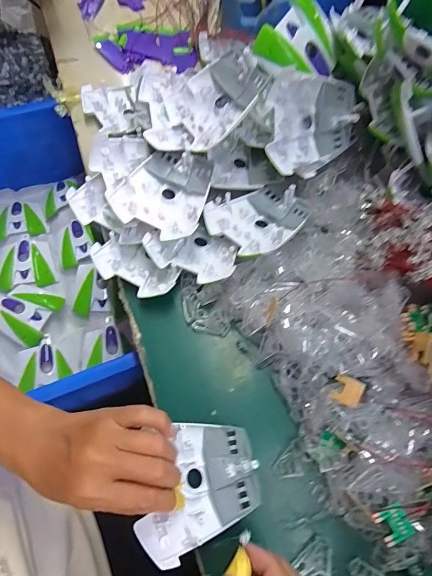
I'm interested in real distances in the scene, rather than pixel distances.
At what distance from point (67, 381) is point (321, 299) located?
11.94 inches

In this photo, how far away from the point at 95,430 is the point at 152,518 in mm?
88

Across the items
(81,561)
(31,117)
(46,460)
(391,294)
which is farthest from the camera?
(31,117)

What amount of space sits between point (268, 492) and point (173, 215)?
29.1 cm

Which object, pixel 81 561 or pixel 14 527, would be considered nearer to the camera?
pixel 14 527

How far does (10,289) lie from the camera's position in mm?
571

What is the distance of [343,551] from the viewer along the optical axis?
0.301m

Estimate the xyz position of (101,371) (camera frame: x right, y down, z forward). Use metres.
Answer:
(-0.137, 0.100, 0.415)

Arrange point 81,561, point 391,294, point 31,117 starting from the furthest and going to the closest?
point 31,117 > point 81,561 > point 391,294

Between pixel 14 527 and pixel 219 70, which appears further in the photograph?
pixel 219 70

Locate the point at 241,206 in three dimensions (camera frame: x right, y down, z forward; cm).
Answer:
(3.0, -9.7, 41.1)

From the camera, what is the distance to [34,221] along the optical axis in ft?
2.147

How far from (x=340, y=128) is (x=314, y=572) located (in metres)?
0.448

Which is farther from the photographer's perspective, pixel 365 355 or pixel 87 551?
pixel 87 551

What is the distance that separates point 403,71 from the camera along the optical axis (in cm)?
33.3

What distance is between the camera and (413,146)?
34.8 cm

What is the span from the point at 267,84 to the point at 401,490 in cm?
40.3

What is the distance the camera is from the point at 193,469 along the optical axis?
1.022 feet

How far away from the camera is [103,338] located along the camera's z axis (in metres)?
0.550

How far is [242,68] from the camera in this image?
36.7 centimetres

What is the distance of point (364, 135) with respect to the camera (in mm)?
432

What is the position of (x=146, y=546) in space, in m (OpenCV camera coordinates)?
(-0.052, 0.192, 0.256)

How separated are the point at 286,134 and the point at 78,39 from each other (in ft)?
1.404
